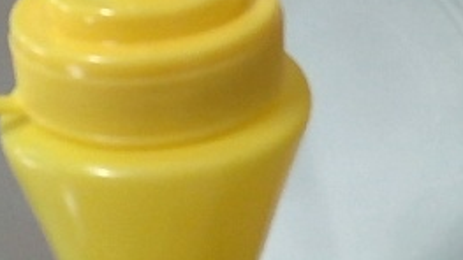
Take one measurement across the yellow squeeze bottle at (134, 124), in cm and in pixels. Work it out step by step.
True size: about 3.8 cm
Endpoints: (17, 92), (288, 167)
Size in the image = sqrt((288 - 17)^2 + (167 - 92)^2) = 281 px
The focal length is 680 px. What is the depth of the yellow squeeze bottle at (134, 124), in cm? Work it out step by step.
Depth = focal length * true size / size in the image = 680 * 3.8 / 281 = 9.2 cm
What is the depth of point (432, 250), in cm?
26.4
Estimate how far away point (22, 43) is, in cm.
8.8
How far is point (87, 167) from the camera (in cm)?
8.6
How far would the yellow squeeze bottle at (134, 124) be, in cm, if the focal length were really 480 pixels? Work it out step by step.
Depth = focal length * true size / size in the image = 480 * 3.8 / 281 = 6.5 cm
